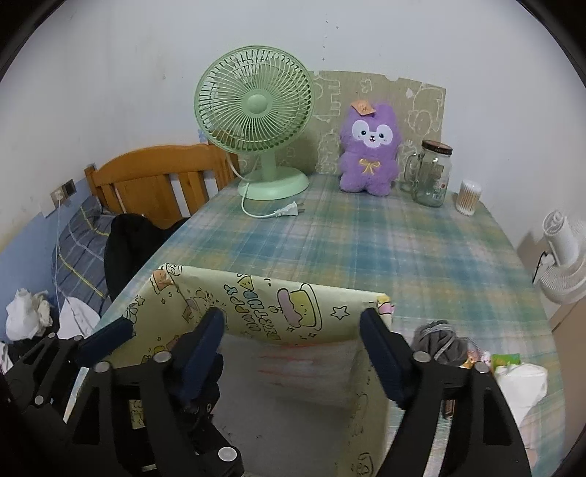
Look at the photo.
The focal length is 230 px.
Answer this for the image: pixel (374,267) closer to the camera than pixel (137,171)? yes
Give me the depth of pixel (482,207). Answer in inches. 17.1 inches
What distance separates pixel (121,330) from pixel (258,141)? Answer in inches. 14.4 inches
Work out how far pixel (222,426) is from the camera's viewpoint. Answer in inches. 6.0 inches
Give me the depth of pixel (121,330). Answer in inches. 4.9 inches
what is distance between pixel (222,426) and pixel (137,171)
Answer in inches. 35.9 inches
